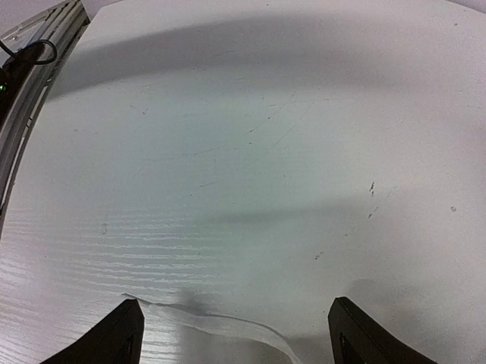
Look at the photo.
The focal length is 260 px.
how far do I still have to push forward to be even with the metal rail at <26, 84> 0.184m
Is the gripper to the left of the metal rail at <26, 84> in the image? no
